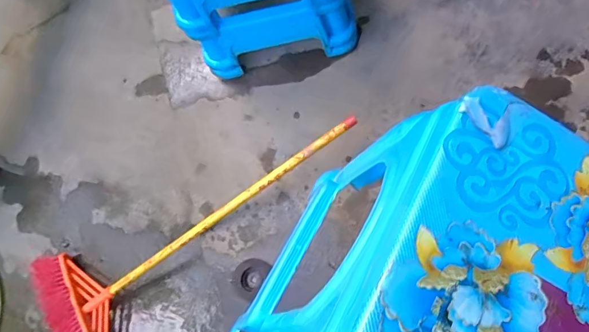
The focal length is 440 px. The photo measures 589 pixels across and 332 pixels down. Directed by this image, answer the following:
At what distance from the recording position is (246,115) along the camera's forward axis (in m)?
1.202

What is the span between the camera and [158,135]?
1.367 m

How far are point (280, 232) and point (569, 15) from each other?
0.985 meters

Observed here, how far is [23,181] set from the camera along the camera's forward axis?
141.1 centimetres

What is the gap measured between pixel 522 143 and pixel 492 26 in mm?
913

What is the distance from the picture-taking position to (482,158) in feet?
1.132

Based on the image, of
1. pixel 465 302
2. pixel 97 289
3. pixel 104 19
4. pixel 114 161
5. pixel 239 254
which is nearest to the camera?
pixel 465 302

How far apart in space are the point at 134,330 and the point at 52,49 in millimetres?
895

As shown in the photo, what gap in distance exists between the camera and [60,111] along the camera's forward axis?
143.7 cm

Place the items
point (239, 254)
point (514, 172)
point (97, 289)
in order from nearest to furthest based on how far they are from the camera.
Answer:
point (514, 172) → point (239, 254) → point (97, 289)

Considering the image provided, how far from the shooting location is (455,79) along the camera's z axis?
42.00 inches

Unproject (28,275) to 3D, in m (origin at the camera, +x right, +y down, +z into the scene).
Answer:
(-0.729, 0.306, 1.306)

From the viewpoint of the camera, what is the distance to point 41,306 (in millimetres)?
1247

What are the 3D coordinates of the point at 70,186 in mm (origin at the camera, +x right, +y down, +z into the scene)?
(-648, 63, 1381)

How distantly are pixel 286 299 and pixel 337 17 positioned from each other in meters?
0.683

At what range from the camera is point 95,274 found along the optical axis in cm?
128.4

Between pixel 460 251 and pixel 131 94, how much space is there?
130.1 centimetres

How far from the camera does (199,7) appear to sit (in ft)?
3.318

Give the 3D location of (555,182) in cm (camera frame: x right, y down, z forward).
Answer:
(22.2, 1.4, 34.9)

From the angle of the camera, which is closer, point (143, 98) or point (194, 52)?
point (194, 52)

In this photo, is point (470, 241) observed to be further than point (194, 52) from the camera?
No

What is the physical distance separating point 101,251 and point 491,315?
47.38 inches
